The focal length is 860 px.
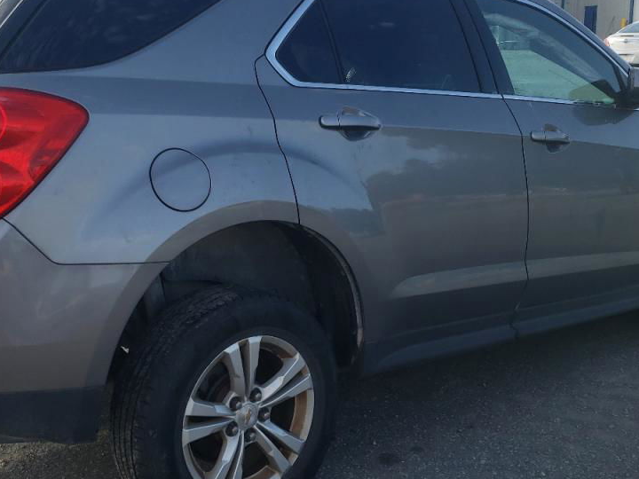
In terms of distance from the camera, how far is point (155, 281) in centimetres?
266

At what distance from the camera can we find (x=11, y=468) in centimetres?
313

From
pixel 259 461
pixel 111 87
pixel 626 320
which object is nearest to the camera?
pixel 111 87

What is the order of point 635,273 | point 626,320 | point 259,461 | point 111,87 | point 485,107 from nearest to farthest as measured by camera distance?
1. point 111,87
2. point 259,461
3. point 485,107
4. point 635,273
5. point 626,320

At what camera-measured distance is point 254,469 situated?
292 centimetres

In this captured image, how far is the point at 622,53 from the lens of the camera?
22.1 meters

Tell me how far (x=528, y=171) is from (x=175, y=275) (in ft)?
5.21

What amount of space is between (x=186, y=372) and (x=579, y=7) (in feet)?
150

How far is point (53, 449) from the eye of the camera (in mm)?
3294

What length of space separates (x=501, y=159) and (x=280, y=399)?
136 centimetres

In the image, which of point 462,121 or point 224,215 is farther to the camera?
point 462,121

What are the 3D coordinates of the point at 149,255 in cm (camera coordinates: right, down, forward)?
(-48, 4, 241)

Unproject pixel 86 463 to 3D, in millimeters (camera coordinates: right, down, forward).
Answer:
(-867, 834, 3164)

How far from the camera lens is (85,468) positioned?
3126mm

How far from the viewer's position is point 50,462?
3174mm

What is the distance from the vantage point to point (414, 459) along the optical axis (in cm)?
328

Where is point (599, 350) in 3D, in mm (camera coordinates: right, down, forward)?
(1404, 561, 4489)

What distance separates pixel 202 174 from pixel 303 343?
0.66 meters

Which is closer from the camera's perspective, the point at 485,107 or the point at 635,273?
the point at 485,107

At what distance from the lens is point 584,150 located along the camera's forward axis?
382 centimetres

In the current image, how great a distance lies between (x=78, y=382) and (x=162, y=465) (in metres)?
0.35

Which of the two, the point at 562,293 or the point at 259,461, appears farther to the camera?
the point at 562,293

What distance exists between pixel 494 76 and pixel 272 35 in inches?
44.5
